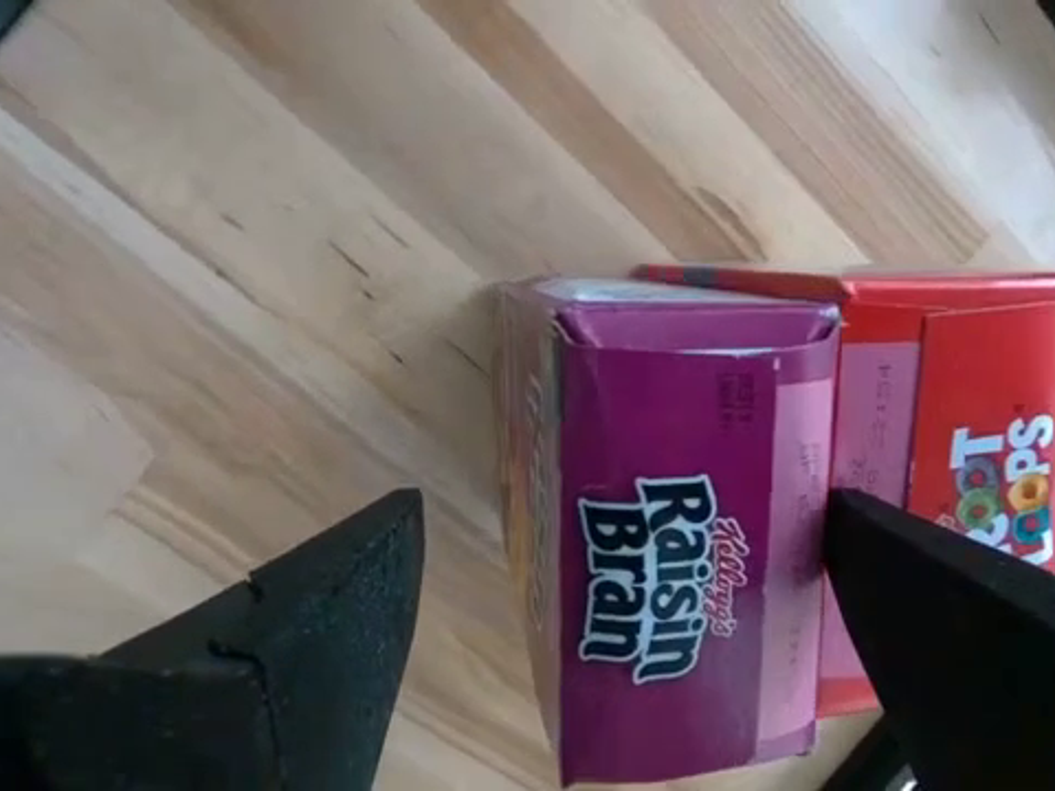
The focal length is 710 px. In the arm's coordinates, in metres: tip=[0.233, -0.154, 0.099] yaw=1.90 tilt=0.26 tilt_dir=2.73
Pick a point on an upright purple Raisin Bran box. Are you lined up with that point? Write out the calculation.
Upright purple Raisin Bran box: at (682, 548)
Spot straight below the gripper: (644, 516)
Offset right in the image ≈ 0.002 m
Offset up in the image ≈ -0.001 m
Image right, in the arm's axes = (cos(yaw), sin(yaw)) = (cos(1.90), sin(1.90)) = (-0.323, 0.946)
Image up, in the arm's axes = (-sin(yaw), cos(yaw)) = (-0.946, -0.323)
Move = offset right · image right + offset up · image up = 0.002 · (-0.323, 0.946) + (-0.001) · (-0.946, -0.323) = (0.000, 0.002) m
Target = tip + move = (0.233, -0.154) + (0.000, 0.002) = (0.233, -0.152) m
Distance to move = √(0.000² + 0.002²) = 0.002 m
Lined up (within 0.02 m)? 0.002 < 0.02, so yes
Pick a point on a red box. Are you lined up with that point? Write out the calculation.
Red box: at (968, 475)
Spot straight below the gripper: (644, 516)
Offset right in the image ≈ 0.053 m
Offset up in the image ≈ 0.005 m
Image right, in the arm's axes = (cos(yaw), sin(yaw)) = (cos(1.90), sin(1.90)) = (-0.323, 0.946)
Image up, in the arm's axes = (-sin(yaw), cos(yaw)) = (-0.946, -0.323)
Move = offset right · image right + offset up · image up = 0.053 · (-0.323, 0.946) + 0.005 · (-0.946, -0.323) = (-0.022, 0.049) m
Target = tip + move = (0.233, -0.154) + (-0.022, 0.049) = (0.211, -0.105) m
Distance to move = √((-0.022)² + 0.049²) = 0.054 m
Lined up (within 0.02 m)? 0.054 ≥ 0.02, so no
